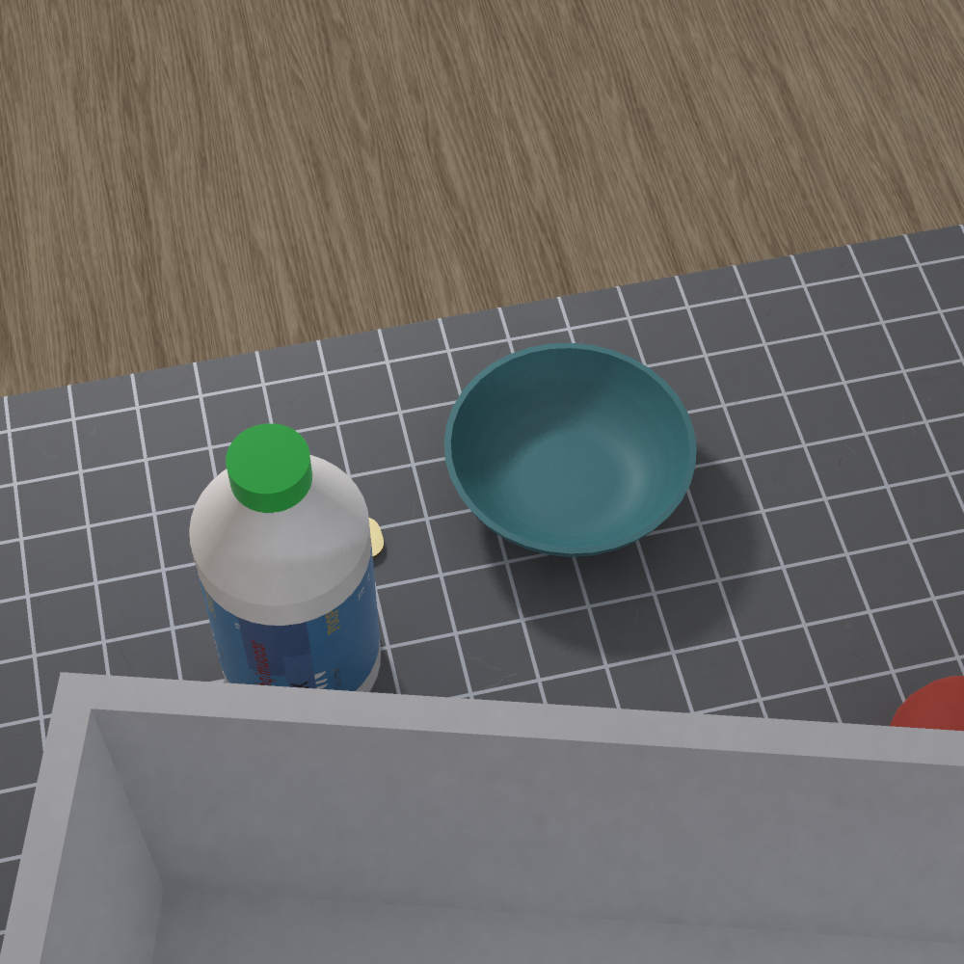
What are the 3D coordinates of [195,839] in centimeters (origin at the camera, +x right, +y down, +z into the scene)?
(-10.6, 13.2, 67.5)

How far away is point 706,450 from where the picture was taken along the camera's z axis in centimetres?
84.0

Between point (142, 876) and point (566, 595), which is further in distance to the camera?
point (566, 595)

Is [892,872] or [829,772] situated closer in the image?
[829,772]

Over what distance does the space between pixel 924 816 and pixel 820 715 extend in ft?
0.525

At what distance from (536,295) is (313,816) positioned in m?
1.354

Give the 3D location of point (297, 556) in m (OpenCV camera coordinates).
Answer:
(-0.067, 0.027, 0.665)

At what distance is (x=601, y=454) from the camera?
2.736 feet

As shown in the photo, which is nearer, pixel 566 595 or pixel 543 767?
pixel 543 767

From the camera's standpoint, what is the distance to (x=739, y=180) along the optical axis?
2.047m

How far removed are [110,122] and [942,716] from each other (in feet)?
5.217

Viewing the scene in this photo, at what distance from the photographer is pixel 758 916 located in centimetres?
70.4

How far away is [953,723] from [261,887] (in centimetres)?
27.7

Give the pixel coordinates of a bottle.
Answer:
(287, 567)

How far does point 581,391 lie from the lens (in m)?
0.841

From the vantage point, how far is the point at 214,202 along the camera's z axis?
2025mm

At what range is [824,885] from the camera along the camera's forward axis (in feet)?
2.200

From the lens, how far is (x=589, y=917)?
71.8 centimetres
